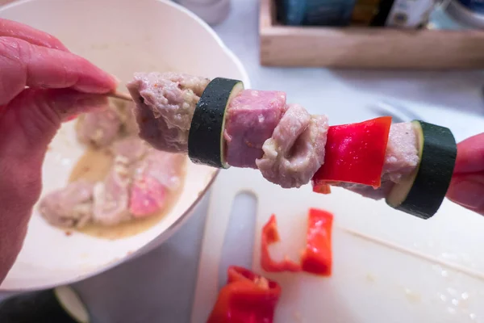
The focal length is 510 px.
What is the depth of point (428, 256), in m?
0.323
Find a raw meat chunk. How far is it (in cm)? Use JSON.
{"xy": [294, 148], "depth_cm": 23.6}
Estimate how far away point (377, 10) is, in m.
0.403
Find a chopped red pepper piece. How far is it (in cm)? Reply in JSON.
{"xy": [354, 153], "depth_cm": 22.9}
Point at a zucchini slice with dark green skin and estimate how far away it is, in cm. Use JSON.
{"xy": [427, 173], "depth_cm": 22.8}
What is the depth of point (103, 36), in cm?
38.8
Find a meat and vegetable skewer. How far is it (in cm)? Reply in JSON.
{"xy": [294, 140], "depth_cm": 23.2}
